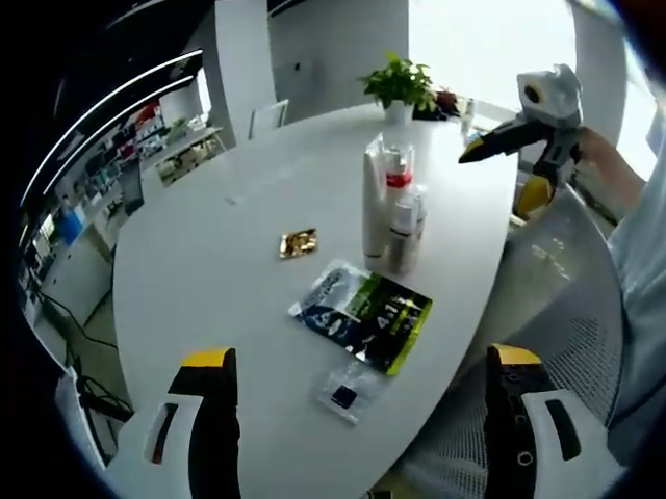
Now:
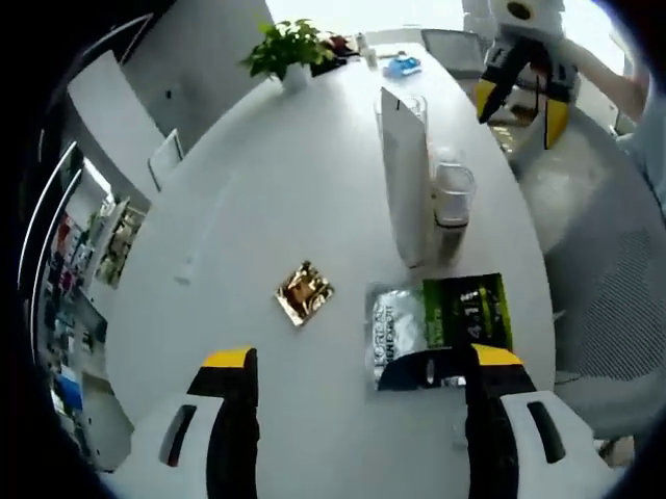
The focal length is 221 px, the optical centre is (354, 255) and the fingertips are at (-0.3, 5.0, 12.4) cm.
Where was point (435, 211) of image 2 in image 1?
[389, 217]
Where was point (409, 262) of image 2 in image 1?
[364, 251]
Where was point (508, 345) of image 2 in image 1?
[402, 350]
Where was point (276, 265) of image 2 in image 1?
[295, 222]
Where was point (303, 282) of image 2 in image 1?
[302, 238]
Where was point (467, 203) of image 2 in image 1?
[412, 216]
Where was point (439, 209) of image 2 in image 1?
[391, 216]
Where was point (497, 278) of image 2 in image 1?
[428, 302]
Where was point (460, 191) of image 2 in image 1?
[407, 206]
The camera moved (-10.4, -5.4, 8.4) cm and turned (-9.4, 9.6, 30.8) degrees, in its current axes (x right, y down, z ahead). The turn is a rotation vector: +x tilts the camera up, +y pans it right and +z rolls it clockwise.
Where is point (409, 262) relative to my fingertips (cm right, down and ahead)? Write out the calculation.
Match in image 1: (364, 251)
Lens distortion: small
Corrected for the turn = (364, 251) rotated by (9.4, -9.6, -30.8) degrees = (315, 221)
Parallax in x = 315 - 409 = -94 px
Pixels from centre = 315 - 354 = -39 px
Depth = (focal length * move right - pixels from centre * move ahead) / parallax = (221 * (-10.4) - (-39) * 8.4) / (-94) = (-2298.4 - (-327.6)) / (-94) = -1970.8 / (-94) = 21.0 cm
Right of the camera = (x - centre x) * depth / focal length = (409 - 354) * 21.0 / 221 = 5.2 cm
Down from the camera = (y - centre y) * depth / focal length = (262 - 255) * 21.0 / 221 = 0.7 cm
From the fingertips = (right, down, depth) - fingertips = (5.2, 0.7, 21.0) - (-0.3, 5.0, 12.4) = (5.5, -4.3, 8.6) cm
Between the fingers? no
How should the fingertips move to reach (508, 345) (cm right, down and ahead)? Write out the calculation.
Match in image 1: (402, 350)
Lens distortion: too large to triangulate
Depth by eye: about 17.4 cm
Right of the camera: about 15.9 cm
Down from the camera: about 9.3 cm
From the fingertips = (right, down, depth) - fingertips = (15.9, 9.3, 17.4) - (-0.3, 5.0, 12.4) = (16.2, 4.3, 5.0) cm
Between the fingers? no
